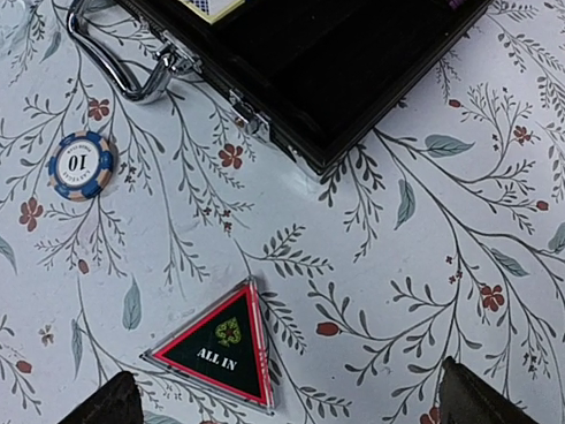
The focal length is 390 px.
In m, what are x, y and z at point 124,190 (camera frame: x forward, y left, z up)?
(0.200, 0.085, 0.011)

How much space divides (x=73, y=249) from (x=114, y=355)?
0.199 ft

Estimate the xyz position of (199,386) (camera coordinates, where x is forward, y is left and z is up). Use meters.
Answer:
(0.176, 0.040, -0.085)

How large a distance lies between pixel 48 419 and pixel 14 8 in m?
0.280

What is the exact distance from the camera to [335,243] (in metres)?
0.197

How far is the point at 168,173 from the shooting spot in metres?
0.203

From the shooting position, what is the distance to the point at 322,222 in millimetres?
200

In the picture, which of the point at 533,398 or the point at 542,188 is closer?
the point at 533,398

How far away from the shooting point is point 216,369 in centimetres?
17.8

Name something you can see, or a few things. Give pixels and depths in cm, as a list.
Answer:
- silver handle (107, 62): 21.3 cm
- blue-and-white chip (81, 164): 19.6 cm
- floral tablecloth (470, 218): 20.3 cm

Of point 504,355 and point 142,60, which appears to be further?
point 142,60

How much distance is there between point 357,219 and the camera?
20.1cm

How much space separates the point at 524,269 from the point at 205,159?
0.628 feet

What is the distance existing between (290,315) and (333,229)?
0.048m

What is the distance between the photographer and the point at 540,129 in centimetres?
21.8

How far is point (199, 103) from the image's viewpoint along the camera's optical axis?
0.214 m

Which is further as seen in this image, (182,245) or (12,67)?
(12,67)

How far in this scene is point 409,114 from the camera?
8.50 inches
